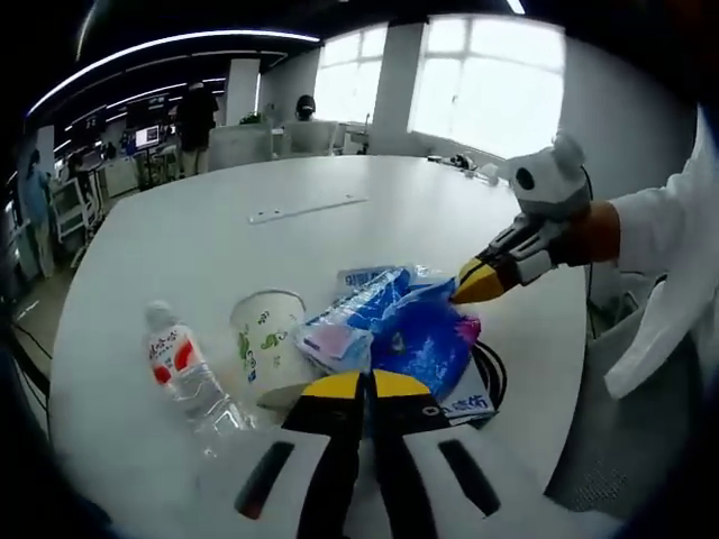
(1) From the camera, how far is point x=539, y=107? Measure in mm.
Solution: 1405 mm.
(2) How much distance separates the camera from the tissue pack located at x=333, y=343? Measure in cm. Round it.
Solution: 14 cm.
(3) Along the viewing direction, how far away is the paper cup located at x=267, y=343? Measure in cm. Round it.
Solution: 15 cm.
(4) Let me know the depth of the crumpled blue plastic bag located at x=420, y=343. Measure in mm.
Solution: 155 mm.
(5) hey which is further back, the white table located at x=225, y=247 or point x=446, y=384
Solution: The white table located at x=225, y=247.
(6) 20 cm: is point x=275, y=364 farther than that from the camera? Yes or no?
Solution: No.
